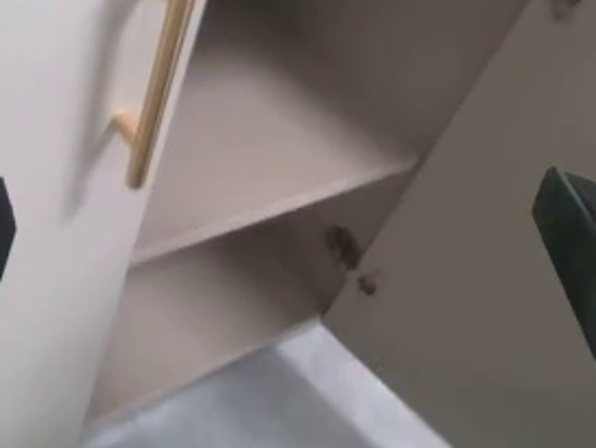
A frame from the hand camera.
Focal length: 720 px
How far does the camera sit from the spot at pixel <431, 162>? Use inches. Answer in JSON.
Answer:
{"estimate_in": 29.9}
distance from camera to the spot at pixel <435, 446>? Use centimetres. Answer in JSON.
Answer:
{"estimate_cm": 106.9}
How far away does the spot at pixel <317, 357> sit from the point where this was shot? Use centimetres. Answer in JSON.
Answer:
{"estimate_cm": 107.5}
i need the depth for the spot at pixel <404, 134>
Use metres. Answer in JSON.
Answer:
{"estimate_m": 0.769}
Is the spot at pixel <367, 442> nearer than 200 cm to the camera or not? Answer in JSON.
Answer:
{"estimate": true}
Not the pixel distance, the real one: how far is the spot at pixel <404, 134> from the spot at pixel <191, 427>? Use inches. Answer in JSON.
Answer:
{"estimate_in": 18.1}
